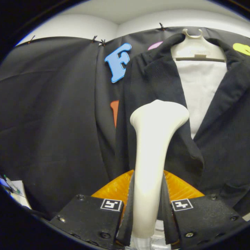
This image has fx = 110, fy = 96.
farther one between the dark jacket near [229, 118] and the spot at pixel [192, 165]: spot at pixel [192, 165]
estimated depth of the spot at pixel [126, 202] (mm): 71
the dark jacket near [229, 118] / the garment steamer near [151, 152] distance (mm): 163
